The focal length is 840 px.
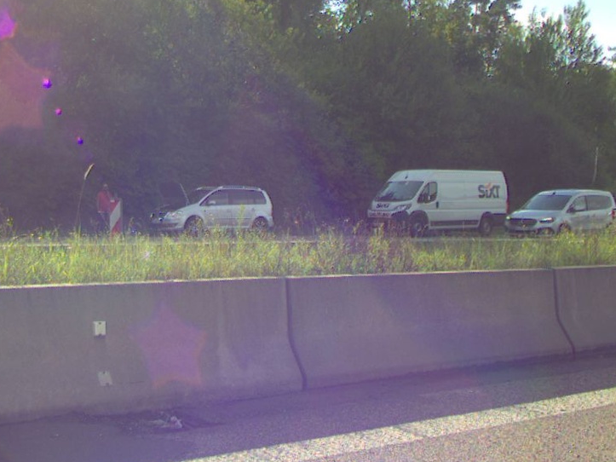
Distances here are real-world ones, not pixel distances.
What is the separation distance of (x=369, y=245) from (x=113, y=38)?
23.4m

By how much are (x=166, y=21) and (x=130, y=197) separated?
6.41 meters

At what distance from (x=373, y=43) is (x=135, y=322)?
116 ft

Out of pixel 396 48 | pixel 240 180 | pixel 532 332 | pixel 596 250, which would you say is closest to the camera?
pixel 532 332

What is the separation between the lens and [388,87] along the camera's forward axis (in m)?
38.9

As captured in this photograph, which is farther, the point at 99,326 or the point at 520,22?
the point at 520,22

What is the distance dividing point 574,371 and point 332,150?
2909 cm

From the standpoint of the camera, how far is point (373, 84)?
3920 centimetres

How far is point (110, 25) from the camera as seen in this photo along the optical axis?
28.0 m

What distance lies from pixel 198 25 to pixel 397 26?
11.8m

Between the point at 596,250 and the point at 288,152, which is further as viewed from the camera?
the point at 288,152

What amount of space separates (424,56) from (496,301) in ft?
113

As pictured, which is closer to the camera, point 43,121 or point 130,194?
point 43,121

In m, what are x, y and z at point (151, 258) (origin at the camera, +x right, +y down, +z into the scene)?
(-1.20, 0.21, 6.35)

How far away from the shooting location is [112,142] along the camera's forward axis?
2951 centimetres

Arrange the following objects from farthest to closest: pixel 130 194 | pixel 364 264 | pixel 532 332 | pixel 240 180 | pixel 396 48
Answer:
pixel 396 48 → pixel 240 180 → pixel 130 194 → pixel 532 332 → pixel 364 264

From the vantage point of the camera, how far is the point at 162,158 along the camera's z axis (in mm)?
31222

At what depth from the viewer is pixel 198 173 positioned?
3253 centimetres

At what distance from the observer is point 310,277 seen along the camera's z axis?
7.12m

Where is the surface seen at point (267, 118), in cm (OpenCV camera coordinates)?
(-155, -410, 3215)

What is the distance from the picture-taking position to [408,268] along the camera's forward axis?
7.92 metres

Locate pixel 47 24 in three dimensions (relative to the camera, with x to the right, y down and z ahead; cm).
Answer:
(-904, -696, 2804)

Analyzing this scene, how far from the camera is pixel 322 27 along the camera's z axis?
69.9 metres
